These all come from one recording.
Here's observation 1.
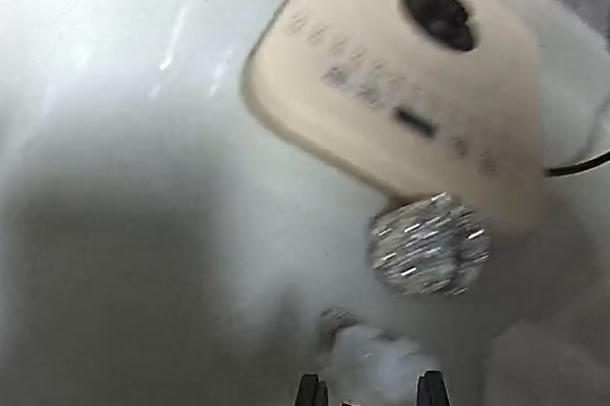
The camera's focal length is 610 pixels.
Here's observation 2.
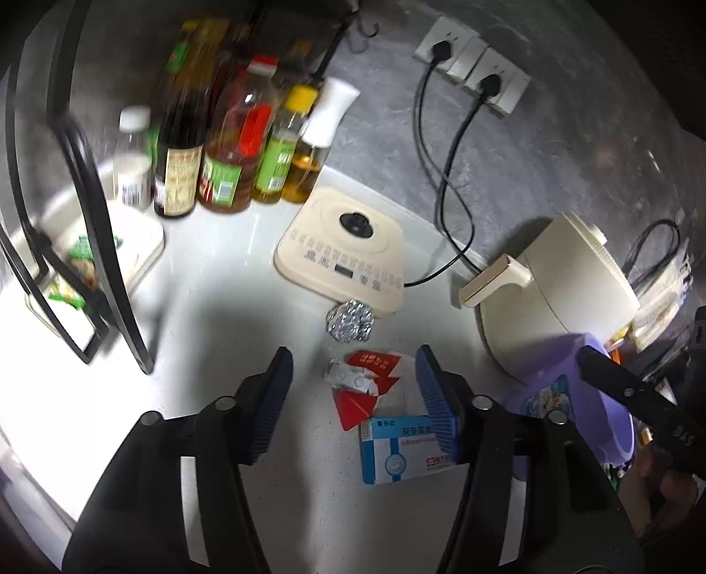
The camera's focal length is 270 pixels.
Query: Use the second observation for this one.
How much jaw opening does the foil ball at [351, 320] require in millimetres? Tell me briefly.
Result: I'd put it at 54 millimeters.
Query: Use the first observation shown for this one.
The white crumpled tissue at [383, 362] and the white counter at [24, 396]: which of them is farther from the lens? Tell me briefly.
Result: The white crumpled tissue is further.
